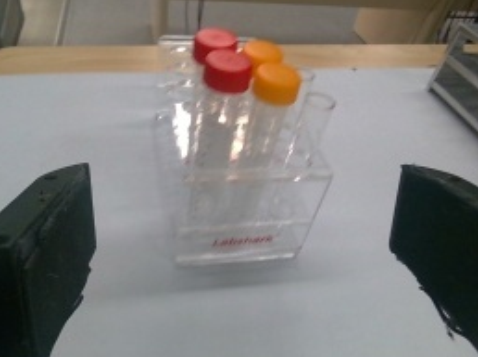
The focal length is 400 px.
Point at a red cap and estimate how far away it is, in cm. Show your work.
Pixel: (226, 65)
Edges: (204, 71), (251, 71)
Span in the image = 251 - 204 = 47 px
True span ≈ 2.0 cm
Distance from the camera = focal length * true span / span in the image = 400 * 2.0 / 47 = 17.0 cm
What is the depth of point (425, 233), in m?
0.089
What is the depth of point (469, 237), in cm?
7.7
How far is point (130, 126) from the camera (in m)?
0.339
